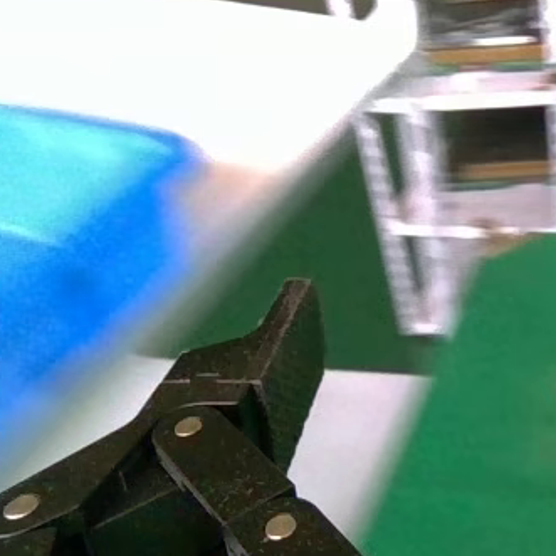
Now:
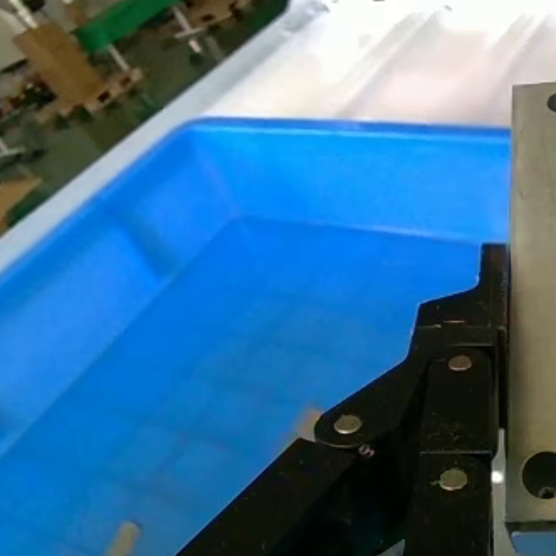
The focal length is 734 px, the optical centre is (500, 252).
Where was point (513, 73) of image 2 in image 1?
[105, 80]
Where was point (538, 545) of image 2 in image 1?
out of view
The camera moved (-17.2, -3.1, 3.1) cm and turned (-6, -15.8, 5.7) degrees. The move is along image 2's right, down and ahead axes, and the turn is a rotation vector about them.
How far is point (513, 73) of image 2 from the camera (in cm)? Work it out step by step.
Match in image 1: (105, 80)
Lens distortion: small
Corrected for the turn = (105, 80) rotated by (6, 15.8, -5.7) degrees = (314, 47)
Shift in x = 314 - 513 = -199 px
Pixels from centre = 314 - 500 = -186 px
Depth = (focal length × move right - pixels from centre × move ahead) / shift = (734 × (-17.2) - (-186) × 3.1) / (-199) = (-12624.8 - (-576.6)) / (-199) = -12048.2 / (-199) = 60.5 cm
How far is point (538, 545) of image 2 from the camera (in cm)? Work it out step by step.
Match in image 1: out of view, so can't triangulate
Estimated depth ≈ 13.2 cm
